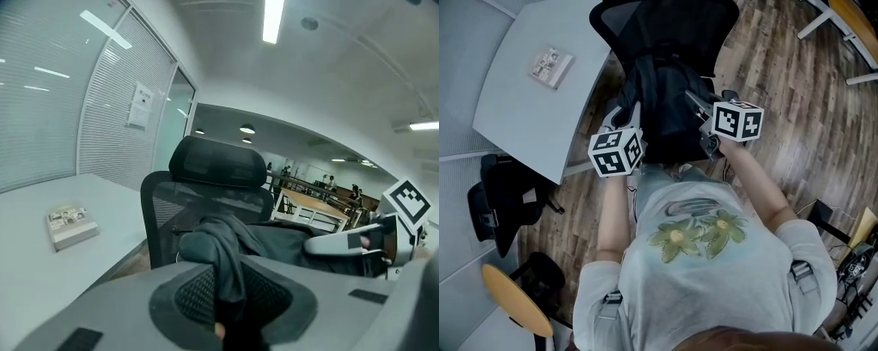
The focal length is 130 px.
the spot at (318, 222) or the paper sheet at (139, 107) nearer to camera The paper sheet at (139, 107).
What is the true 3D distance from the spot at (300, 80) to the paper sheet at (139, 107) (feet)? 9.8 ft.
In this image, which is closer: the spot at (162, 155) or the spot at (128, 120)? The spot at (128, 120).
From where the camera stands, is the spot at (241, 81) or the spot at (237, 128) closer? The spot at (241, 81).
